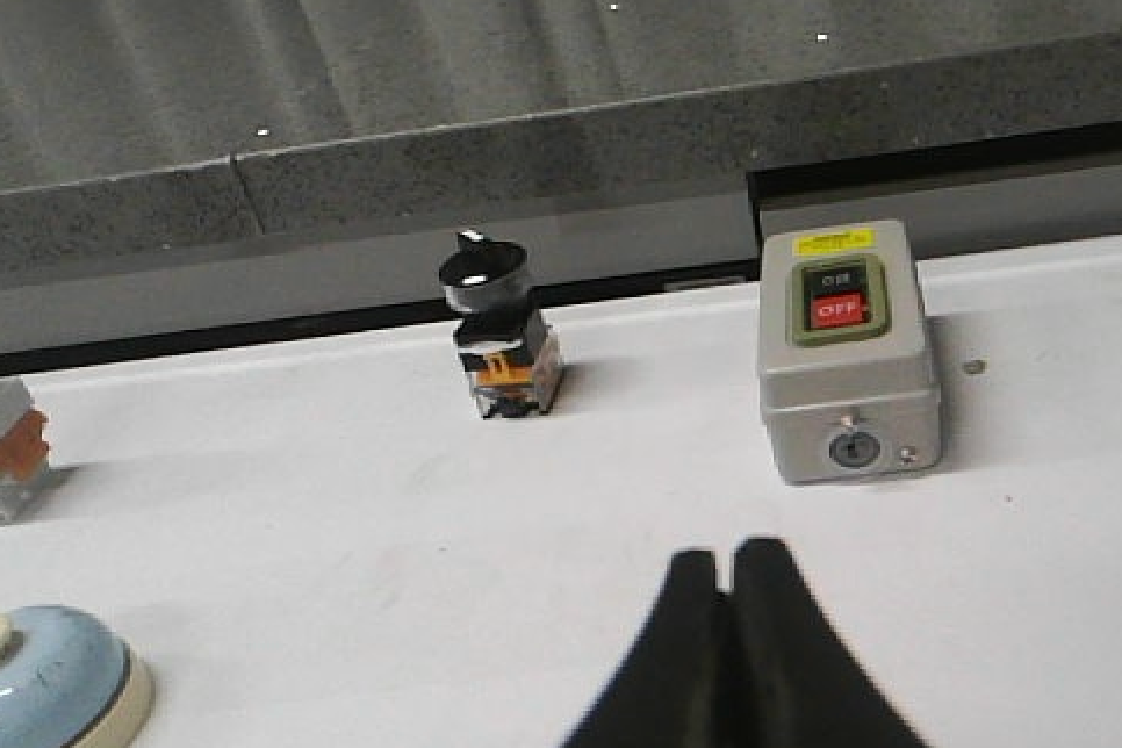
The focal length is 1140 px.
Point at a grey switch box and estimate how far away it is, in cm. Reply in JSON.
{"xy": [851, 393], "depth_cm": 37.2}
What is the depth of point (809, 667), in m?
0.09
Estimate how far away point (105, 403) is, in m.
0.53
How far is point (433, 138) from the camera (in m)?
0.49
